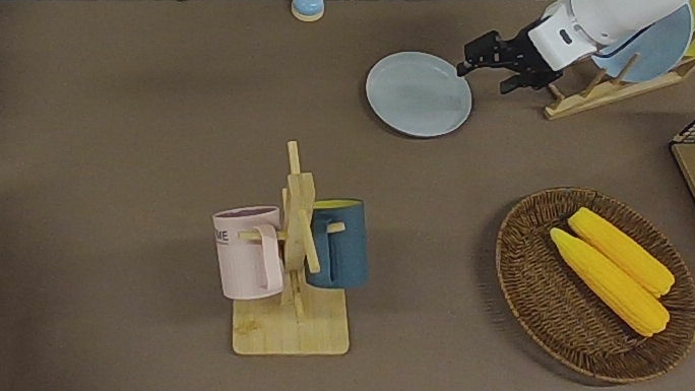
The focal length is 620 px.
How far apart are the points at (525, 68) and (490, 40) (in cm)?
7.7
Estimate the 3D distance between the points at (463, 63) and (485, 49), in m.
0.064
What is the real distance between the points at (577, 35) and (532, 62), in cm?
8.5
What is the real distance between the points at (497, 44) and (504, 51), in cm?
2.3
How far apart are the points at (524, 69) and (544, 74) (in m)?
0.052
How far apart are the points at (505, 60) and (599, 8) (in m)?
0.169
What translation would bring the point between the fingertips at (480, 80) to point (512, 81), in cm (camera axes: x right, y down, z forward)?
5.1, 0.2, -0.6
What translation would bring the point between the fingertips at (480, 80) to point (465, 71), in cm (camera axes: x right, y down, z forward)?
-3.6, -1.3, -3.7
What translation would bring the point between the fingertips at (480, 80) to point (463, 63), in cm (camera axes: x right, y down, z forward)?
-3.9, -2.6, -3.8
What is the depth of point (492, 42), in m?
0.921
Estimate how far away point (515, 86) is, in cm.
101.1
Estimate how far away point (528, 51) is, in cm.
89.9
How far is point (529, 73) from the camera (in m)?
0.958
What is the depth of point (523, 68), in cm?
96.2
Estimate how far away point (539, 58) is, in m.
0.895
